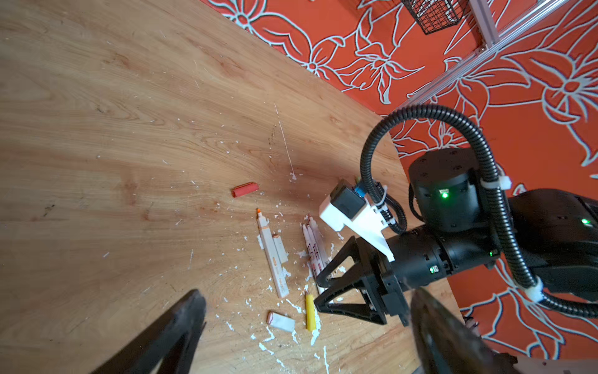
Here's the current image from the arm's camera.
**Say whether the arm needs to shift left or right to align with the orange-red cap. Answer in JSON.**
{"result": "left"}

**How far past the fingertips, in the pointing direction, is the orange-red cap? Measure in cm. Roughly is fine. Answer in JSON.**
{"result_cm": 22}

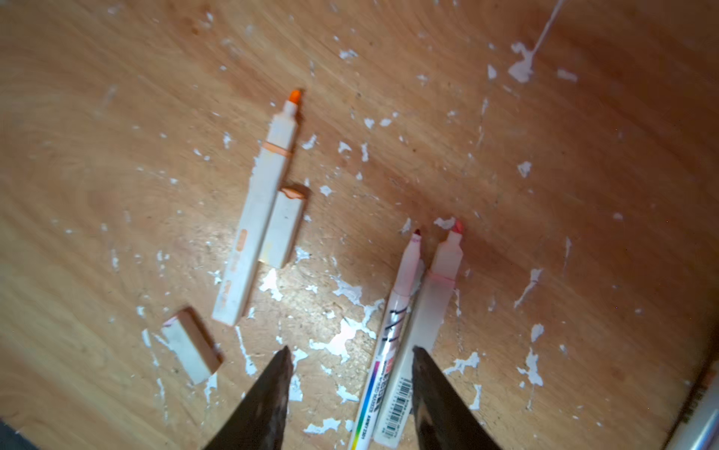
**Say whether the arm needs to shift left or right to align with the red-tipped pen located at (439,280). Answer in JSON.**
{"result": "right"}

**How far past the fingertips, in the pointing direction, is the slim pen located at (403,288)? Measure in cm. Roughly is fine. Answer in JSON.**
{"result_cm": 4}

